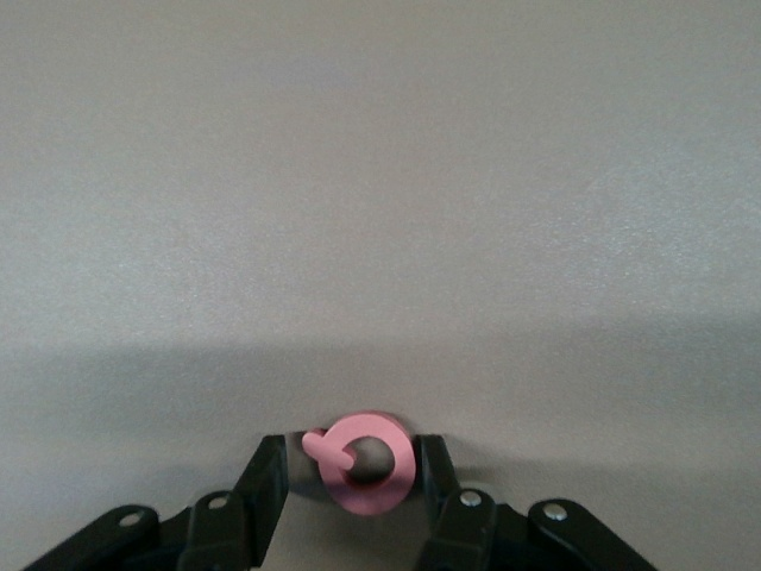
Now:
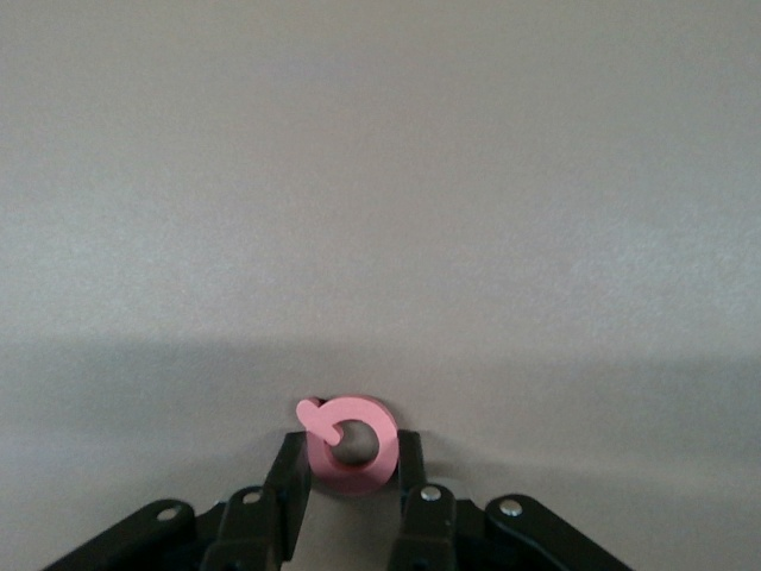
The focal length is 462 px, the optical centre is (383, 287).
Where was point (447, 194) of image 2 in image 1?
[454, 121]
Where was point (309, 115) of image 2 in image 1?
[304, 54]
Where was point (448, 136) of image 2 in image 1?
[450, 61]
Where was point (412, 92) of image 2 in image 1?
[408, 19]
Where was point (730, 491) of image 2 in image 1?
out of view
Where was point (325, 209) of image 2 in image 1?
[329, 149]
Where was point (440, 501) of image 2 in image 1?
on the gripper
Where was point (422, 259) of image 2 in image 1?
[434, 190]
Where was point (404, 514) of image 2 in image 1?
on the gripper
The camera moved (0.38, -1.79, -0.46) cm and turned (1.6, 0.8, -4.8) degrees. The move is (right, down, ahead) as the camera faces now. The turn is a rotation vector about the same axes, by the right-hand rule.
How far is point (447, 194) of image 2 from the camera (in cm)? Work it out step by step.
In image 1: (454, 121)
Lens distortion: small
Without the rotation = (454, 121) rotated by (-1.6, -0.8, 4.8) degrees = (460, 142)
Shift in y = 142 - 194 = -52 px
Pixels from centre = 142 - 287 = -145 px
Depth = (focal length * move down - pixels from centre * move ahead) / shift = (462 * (-1.79) - (-145) * (-0.46)) / (-52) = (-826.98 - 66.7) / (-52) = -893.68 / (-52) = 17.2 cm
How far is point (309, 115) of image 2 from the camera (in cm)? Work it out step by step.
In image 1: (304, 54)
Lens distortion: small
Without the rotation = (304, 54) rotated by (-1.6, -0.8, 4.8) degrees = (318, 64)
Shift in y = 64 - 115 = -51 px
Pixels from centre = 64 - 287 = -223 px
Depth = (focal length * move down - pixels from centre * move ahead) / shift = (462 * (-1.79) - (-223) * (-0.46)) / (-51) = (-826.98 - 102.58) / (-51) = -929.56 / (-51) = 18.2 cm
